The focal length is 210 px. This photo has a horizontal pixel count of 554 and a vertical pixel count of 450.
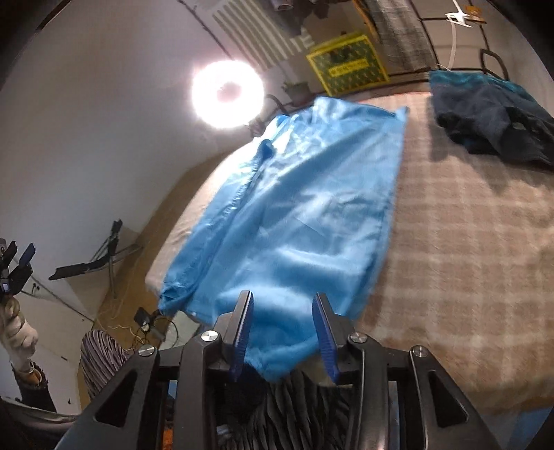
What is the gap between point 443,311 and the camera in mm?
140

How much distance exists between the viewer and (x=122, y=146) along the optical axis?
6.052ft

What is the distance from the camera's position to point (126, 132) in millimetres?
1821

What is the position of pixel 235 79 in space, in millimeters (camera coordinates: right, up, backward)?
(-174, 658, -689)

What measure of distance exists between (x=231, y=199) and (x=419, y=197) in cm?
38.0

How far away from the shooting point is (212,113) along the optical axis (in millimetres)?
756

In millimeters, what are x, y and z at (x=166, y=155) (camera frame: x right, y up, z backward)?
(-1440, 1054, -2318)

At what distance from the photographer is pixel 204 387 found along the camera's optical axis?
0.05 m

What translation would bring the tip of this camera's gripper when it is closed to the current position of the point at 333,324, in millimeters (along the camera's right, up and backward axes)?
(24, -2, 45)

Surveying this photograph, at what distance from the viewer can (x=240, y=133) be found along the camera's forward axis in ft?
6.67

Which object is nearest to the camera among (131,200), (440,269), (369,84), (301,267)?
(440,269)

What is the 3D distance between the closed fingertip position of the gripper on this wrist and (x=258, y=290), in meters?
0.13

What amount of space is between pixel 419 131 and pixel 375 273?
0.30 metres

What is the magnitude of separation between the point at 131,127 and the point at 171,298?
2594mm

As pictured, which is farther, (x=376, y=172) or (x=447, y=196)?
(x=376, y=172)

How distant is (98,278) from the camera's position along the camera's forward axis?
1.81 meters

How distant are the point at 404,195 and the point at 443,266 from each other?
0.11 meters

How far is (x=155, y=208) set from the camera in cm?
238.6

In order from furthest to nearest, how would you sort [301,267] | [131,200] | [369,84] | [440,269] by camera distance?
[131,200]
[369,84]
[301,267]
[440,269]

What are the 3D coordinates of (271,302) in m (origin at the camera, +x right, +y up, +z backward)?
(-0.006, -0.073, -0.229)

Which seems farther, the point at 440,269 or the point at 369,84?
the point at 369,84

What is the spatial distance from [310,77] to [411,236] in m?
1.25

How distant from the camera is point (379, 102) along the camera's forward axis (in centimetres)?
43.5

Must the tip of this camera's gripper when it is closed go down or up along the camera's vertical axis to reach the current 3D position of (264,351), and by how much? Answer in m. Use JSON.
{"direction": "down", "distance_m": 0.083}

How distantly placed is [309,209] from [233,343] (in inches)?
9.90

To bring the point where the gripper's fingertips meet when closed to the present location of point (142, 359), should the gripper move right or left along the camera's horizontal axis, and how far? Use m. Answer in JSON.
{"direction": "left", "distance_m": 0.050}
